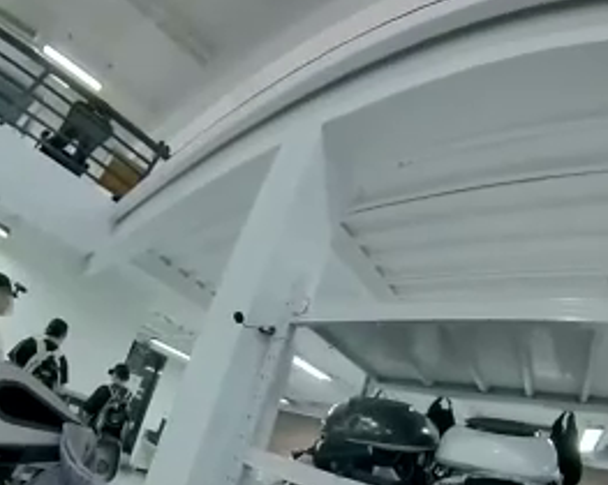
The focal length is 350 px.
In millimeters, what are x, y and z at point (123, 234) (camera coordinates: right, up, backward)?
(-1485, 132, -2798)

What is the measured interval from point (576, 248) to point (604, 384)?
1.278m

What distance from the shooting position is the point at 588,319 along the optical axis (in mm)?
543

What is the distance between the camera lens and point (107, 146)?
11.861ft

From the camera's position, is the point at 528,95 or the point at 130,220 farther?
the point at 130,220

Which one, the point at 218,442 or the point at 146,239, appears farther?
the point at 146,239

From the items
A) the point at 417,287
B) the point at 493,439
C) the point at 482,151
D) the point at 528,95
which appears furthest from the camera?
the point at 417,287

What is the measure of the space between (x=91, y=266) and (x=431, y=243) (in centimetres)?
362.8

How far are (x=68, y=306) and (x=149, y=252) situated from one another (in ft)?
4.753

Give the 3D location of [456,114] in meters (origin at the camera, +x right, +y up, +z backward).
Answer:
(0.528, 0.473, -1.246)

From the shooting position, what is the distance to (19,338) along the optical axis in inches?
125.19

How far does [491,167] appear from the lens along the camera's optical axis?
1672 mm

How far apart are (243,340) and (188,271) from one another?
2915 millimetres

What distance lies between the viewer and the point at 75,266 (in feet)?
12.840

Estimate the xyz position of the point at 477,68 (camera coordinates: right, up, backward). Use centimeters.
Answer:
(53.6, 58.0, -109.0)

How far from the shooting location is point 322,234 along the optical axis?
133.0 centimetres

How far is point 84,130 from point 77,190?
0.817 metres

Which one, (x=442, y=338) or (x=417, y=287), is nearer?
(x=442, y=338)

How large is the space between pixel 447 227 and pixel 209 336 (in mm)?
1597

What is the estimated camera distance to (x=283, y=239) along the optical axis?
3.828ft

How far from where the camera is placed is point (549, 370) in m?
0.823

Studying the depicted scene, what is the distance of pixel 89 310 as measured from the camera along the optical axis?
3.893 meters

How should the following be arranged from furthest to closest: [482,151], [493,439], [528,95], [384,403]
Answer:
[482,151]
[528,95]
[384,403]
[493,439]
